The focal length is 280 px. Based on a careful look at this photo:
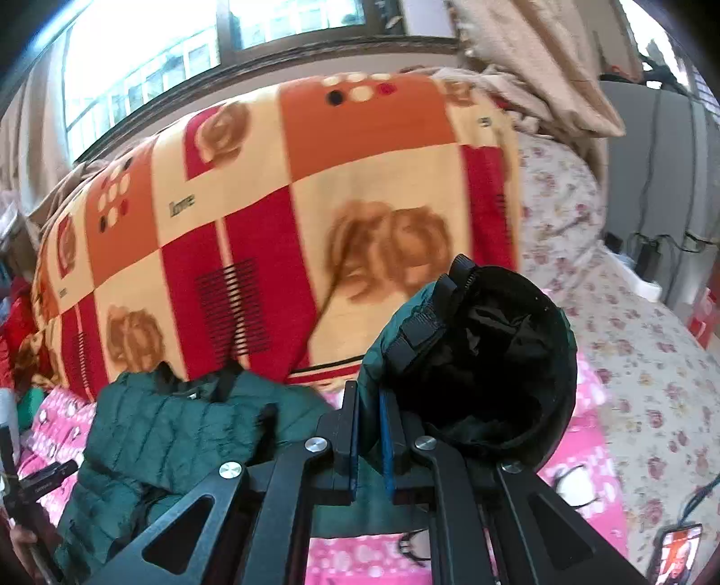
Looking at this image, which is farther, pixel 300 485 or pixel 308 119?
pixel 308 119

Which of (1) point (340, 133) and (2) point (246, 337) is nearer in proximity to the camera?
(1) point (340, 133)

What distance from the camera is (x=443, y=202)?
13.59 inches

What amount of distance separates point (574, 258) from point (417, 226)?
305mm

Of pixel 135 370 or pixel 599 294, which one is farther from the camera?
pixel 135 370

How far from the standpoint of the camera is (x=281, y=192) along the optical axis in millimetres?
352

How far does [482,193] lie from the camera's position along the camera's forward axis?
32.5 cm

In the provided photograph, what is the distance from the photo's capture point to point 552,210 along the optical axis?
357 millimetres

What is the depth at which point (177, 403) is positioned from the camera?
1.064 ft

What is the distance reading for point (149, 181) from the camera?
0.341 meters

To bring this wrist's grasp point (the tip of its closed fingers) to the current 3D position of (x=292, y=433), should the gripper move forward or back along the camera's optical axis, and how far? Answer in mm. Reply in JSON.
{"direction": "forward", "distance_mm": 171}

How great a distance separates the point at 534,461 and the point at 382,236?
0.345m

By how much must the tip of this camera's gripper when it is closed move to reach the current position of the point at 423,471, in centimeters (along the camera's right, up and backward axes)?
(1.6, -0.6, 6.1)

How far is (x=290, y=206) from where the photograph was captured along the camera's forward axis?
0.357m

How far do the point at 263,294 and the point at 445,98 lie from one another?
1.341ft

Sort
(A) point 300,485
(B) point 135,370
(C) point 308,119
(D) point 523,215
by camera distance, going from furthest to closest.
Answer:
1. (B) point 135,370
2. (D) point 523,215
3. (C) point 308,119
4. (A) point 300,485

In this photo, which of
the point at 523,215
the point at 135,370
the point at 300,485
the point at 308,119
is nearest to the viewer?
the point at 300,485

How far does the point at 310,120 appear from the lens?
0.327 meters

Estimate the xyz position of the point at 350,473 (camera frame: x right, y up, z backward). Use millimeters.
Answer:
(-3, -43, -69)

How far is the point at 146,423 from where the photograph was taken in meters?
0.294

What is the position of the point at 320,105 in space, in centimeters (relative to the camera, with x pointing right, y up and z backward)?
(-6.3, 32.1, -32.3)

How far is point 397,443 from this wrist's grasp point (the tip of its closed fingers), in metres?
0.057

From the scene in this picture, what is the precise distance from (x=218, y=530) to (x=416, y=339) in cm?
9.0

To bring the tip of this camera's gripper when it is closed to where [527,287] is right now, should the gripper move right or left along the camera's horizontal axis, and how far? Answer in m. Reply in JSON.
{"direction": "right", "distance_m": 0.070}

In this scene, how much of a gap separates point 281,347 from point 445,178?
33.3 centimetres

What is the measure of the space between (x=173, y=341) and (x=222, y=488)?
0.443 meters

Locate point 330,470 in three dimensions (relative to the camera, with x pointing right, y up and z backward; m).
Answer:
(-0.009, -0.043, -0.070)
